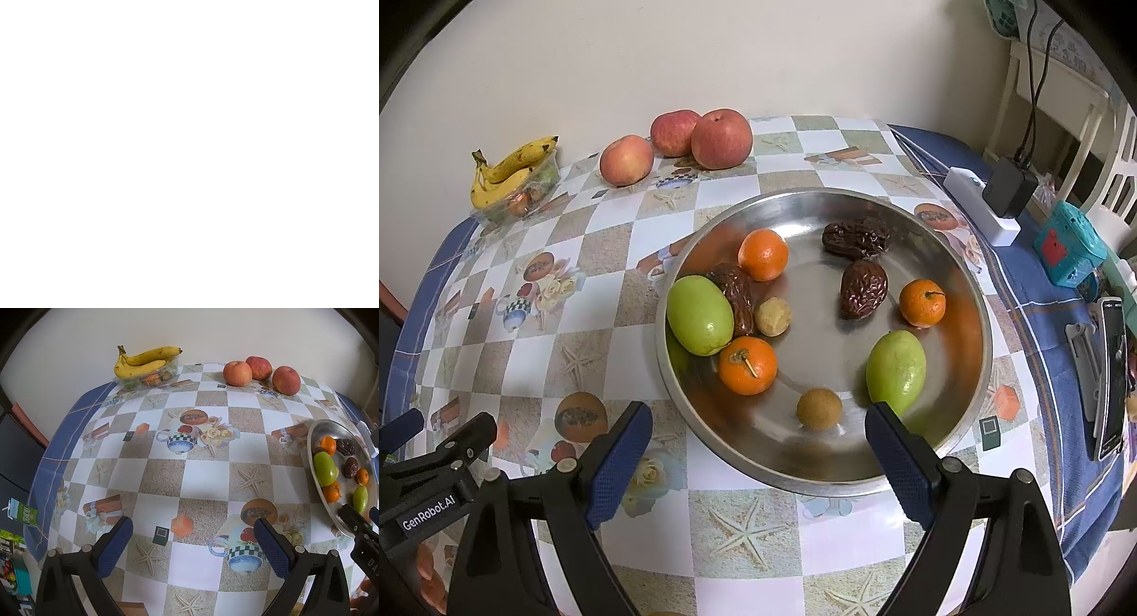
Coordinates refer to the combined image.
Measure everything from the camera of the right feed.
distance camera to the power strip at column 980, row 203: 23.4 cm.
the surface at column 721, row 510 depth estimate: 14.9 cm.
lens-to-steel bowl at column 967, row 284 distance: 17.5 cm.
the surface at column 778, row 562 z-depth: 12.9 cm.
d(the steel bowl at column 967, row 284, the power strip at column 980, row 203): 15.5 cm.
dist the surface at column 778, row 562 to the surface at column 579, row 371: 19.8 cm.
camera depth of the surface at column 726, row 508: 14.9 cm.
